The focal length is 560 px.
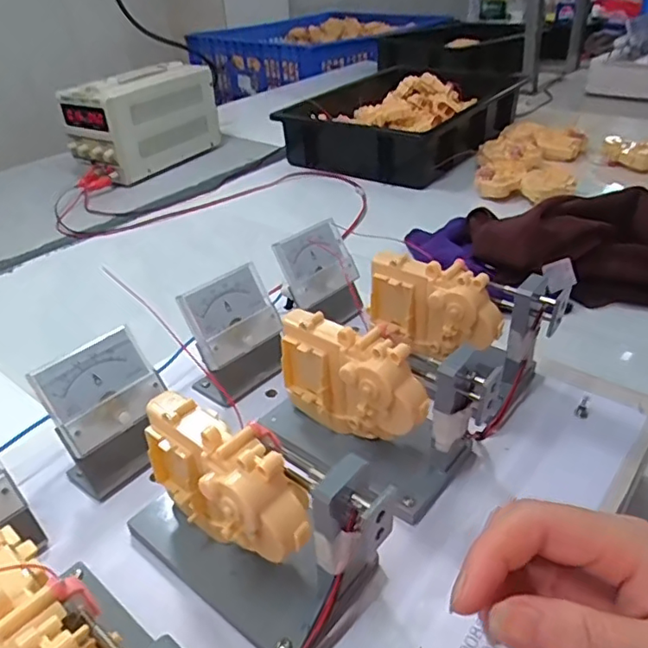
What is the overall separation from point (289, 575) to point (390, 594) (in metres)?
0.05

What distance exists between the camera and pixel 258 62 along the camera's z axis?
6.248ft

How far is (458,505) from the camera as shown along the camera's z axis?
0.32m

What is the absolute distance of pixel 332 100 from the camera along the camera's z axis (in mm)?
1129

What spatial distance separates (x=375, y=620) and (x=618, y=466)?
177mm

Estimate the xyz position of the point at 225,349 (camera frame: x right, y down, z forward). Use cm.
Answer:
(-6.8, 1.8, 39.1)

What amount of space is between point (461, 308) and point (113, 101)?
0.78 m

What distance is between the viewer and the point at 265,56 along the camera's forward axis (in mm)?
1860

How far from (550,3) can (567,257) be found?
2128mm

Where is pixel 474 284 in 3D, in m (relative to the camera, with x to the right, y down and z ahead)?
(0.098, -0.026, 0.367)

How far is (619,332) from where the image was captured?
0.58m

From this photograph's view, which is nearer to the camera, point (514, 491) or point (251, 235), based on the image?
point (514, 491)

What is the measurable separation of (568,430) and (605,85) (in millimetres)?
1419

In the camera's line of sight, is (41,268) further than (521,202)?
No

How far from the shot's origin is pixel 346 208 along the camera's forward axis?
0.90m

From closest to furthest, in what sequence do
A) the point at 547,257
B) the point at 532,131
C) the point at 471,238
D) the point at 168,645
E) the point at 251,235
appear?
the point at 168,645 → the point at 547,257 → the point at 471,238 → the point at 251,235 → the point at 532,131

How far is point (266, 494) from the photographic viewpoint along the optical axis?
0.24 metres

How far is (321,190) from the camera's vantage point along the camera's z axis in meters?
0.94

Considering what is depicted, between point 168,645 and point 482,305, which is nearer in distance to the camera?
point 168,645

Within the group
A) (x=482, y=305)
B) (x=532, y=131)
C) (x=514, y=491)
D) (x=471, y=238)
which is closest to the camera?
(x=514, y=491)

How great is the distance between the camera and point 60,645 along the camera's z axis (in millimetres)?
183

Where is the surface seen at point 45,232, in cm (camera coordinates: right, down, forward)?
(-41.3, -13.5, 83.6)

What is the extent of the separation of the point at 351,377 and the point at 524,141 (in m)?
0.87
